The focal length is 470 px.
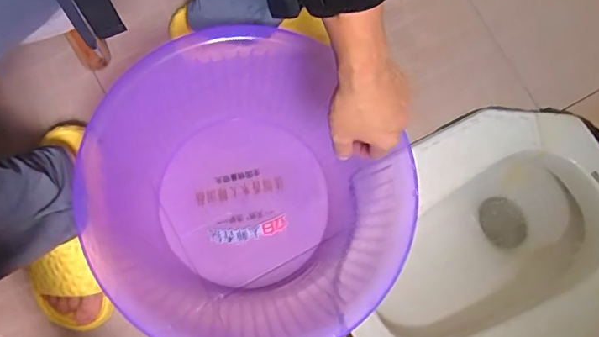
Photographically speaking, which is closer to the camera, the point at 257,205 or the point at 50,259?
the point at 50,259

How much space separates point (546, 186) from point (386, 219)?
419mm

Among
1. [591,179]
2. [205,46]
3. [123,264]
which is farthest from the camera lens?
[591,179]

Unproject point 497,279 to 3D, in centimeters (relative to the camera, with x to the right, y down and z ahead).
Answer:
(33.2, 18.8, 81.9)

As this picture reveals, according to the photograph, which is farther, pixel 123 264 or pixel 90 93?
pixel 90 93

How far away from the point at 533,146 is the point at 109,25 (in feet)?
2.199

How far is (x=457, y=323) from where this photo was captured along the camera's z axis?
0.809 metres

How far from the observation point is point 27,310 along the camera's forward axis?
62.4cm

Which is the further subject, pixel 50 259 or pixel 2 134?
pixel 2 134

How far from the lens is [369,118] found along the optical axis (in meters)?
0.487

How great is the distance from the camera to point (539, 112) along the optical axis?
0.796 meters

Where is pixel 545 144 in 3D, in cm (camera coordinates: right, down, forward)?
(38.9, -3.7, 79.3)

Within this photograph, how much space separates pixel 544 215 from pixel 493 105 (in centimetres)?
24.5

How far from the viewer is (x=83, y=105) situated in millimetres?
702

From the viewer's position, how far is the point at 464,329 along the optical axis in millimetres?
791

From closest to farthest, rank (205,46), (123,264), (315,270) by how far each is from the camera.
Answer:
1. (123,264)
2. (205,46)
3. (315,270)

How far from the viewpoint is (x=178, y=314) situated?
56.4 centimetres

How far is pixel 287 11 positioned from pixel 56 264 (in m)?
0.428

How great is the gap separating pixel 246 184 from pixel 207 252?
0.119 meters

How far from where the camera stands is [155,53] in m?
0.595

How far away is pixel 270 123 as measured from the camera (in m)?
0.755

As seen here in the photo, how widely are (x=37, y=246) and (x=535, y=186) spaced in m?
0.810

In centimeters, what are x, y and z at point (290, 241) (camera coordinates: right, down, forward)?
(-1.5, 11.2, 71.2)
